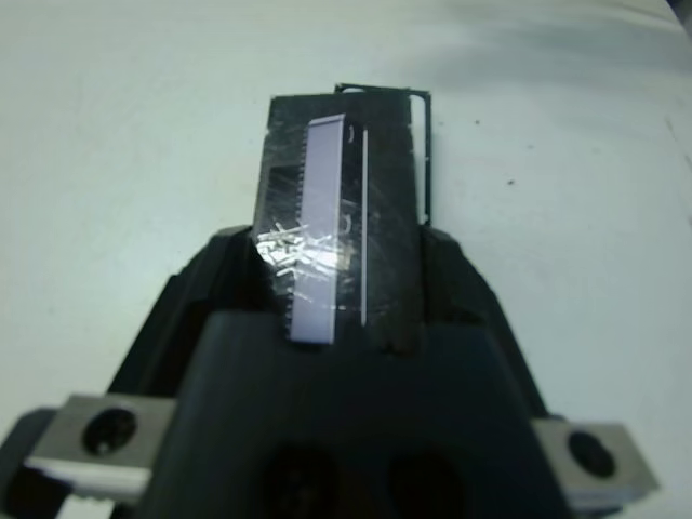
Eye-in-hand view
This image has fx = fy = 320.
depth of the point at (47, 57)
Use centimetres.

22.7 cm

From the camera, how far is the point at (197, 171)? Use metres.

0.177 m

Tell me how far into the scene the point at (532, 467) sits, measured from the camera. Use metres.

0.041 m

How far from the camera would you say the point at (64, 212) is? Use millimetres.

168 mm

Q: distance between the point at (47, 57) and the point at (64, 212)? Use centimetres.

15.4 cm

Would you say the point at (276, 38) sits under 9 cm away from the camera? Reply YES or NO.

NO

